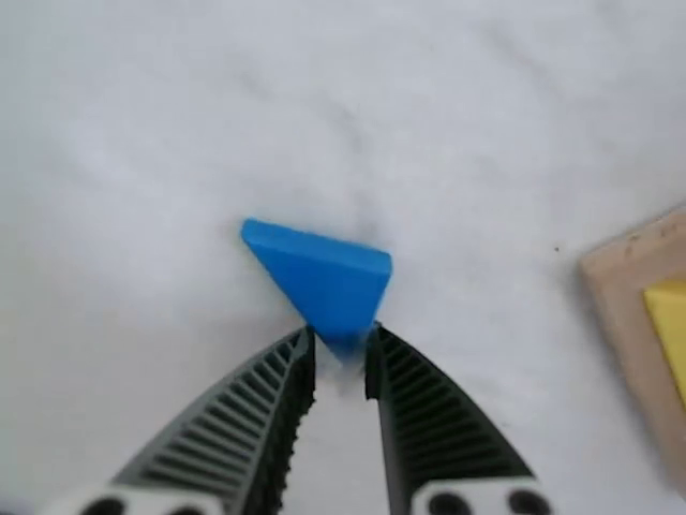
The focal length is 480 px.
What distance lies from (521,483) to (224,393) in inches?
2.24

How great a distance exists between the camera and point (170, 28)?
0.088 meters

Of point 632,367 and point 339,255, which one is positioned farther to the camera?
point 632,367

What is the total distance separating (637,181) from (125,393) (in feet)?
0.457

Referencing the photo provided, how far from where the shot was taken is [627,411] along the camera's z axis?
0.497 ft

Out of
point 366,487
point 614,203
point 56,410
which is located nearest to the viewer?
point 614,203

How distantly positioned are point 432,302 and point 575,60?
62 millimetres

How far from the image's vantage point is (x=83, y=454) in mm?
145

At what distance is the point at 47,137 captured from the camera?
9.7 cm

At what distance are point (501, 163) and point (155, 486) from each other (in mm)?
91

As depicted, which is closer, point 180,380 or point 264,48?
point 264,48

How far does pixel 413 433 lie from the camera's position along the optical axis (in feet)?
0.303

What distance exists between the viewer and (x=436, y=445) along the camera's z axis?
0.089m

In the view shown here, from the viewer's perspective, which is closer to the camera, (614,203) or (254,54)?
(254,54)

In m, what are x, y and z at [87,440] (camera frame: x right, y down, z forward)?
(-0.075, 0.053, 0.142)

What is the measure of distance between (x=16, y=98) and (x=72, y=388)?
0.253 feet

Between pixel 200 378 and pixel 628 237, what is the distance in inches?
4.48

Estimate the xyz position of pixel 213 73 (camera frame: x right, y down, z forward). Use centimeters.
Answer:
(-2.5, -3.5, 9.3)

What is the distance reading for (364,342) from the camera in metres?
0.121

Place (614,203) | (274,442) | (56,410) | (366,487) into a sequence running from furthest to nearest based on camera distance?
(366,487) > (56,410) > (614,203) > (274,442)

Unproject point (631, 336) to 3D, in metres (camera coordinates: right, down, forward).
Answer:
(0.074, 0.020, 0.124)

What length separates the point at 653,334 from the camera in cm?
12.4

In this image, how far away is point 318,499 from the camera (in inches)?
6.50
